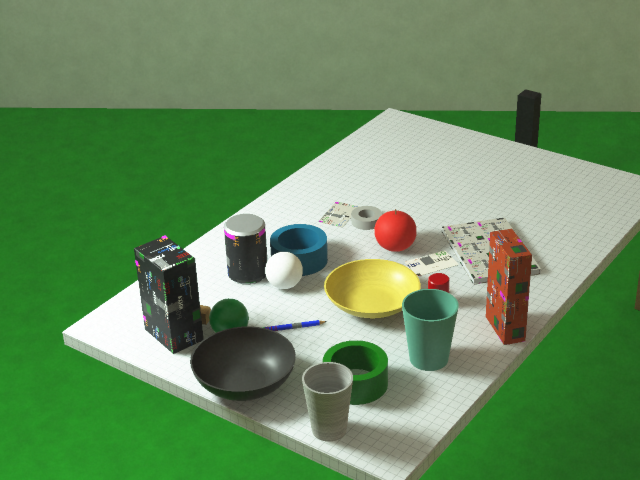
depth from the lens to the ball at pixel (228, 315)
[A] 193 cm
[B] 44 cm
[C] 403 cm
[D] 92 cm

[A]

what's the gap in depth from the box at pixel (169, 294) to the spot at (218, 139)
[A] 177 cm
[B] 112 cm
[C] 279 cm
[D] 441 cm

[C]

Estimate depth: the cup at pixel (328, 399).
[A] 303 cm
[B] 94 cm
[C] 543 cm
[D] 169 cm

[D]

